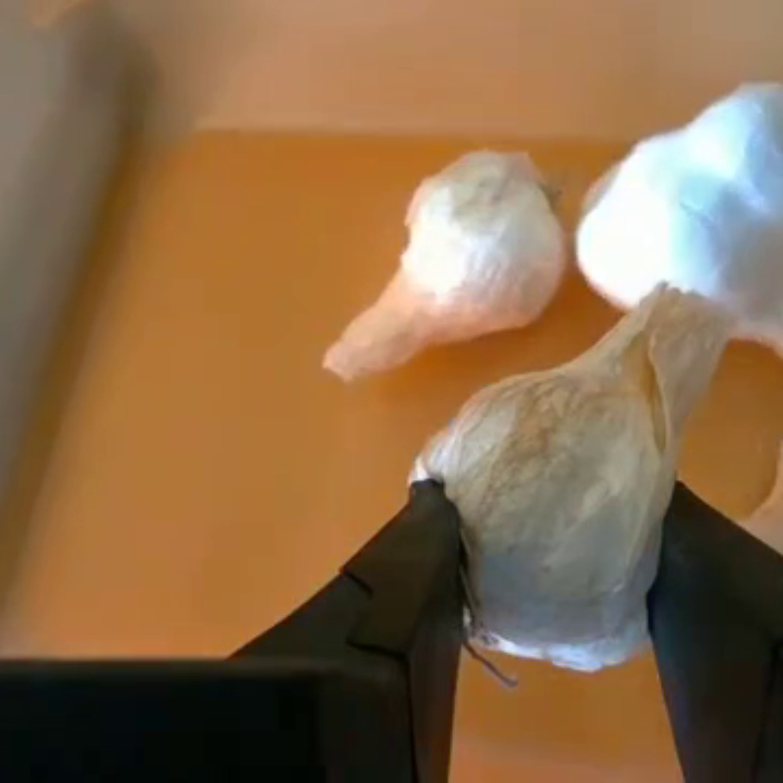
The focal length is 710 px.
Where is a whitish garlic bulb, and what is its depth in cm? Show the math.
Pixel: (475, 283)
Edge pixels: (412, 200), (456, 339)
Apparent size = √((456 - 412)² + (339 - 200)²) = 146 px
Actual size ≈ 3.5 cm
Distance from the camera = focal length · actual size / apparent size = 710 · 3.5 / 146 = 17.0 cm
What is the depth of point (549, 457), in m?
0.092
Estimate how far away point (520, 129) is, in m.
0.203
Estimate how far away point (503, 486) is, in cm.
9.2
